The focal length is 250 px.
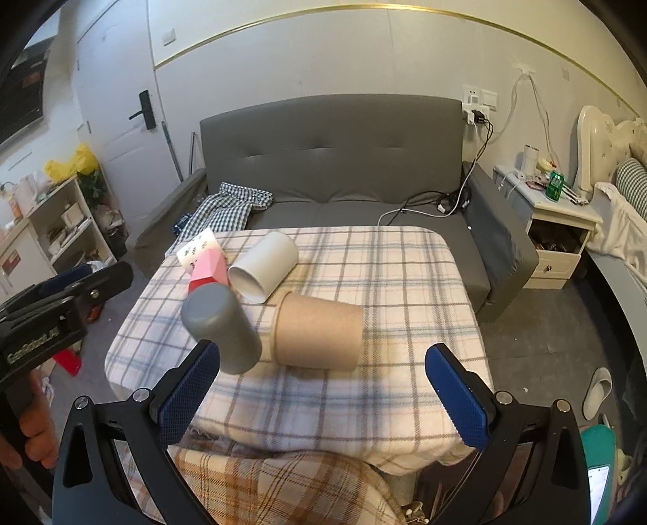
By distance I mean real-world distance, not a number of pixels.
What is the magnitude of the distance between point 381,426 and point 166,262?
50.9 centimetres

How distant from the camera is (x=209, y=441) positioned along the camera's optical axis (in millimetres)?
223

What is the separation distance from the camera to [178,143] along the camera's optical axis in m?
1.073

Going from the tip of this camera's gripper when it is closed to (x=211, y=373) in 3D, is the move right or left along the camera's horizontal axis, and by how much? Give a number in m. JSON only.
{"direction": "left", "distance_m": 0.049}

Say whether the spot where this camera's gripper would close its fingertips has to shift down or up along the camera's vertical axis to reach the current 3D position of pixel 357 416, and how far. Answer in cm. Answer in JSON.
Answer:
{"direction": "down", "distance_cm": 11.5}

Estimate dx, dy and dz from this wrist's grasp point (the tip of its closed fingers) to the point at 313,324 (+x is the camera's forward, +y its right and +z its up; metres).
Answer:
(0.105, -0.010, -0.014)

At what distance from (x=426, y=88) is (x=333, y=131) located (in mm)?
447

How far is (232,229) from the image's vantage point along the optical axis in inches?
33.88

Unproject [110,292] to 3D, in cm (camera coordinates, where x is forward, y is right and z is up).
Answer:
(11.1, -13.1, -1.3)

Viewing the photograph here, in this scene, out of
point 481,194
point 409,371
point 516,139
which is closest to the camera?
point 409,371

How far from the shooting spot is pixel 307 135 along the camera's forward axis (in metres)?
0.883

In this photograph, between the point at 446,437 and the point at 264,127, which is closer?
the point at 446,437

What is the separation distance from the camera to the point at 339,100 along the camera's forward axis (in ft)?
2.563

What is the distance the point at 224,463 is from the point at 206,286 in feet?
0.610

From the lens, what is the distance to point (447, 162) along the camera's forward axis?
0.821m

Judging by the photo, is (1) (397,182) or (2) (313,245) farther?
(1) (397,182)

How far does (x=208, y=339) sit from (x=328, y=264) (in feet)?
0.783

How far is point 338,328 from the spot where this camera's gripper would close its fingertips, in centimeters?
10.5

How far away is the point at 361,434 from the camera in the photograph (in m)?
0.210

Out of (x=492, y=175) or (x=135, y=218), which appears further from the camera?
(x=135, y=218)

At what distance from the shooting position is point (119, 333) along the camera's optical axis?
0.328 meters

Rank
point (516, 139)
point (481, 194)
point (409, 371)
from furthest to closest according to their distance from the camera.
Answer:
point (516, 139)
point (481, 194)
point (409, 371)

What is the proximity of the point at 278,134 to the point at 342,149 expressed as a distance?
27.1 centimetres

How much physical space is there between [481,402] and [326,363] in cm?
19.1

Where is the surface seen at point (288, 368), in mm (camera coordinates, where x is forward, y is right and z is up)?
(278, -41, -116)

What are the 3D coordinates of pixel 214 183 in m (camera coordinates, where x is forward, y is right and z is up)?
(1.066, -0.523, 0.421)

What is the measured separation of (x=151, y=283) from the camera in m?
0.420
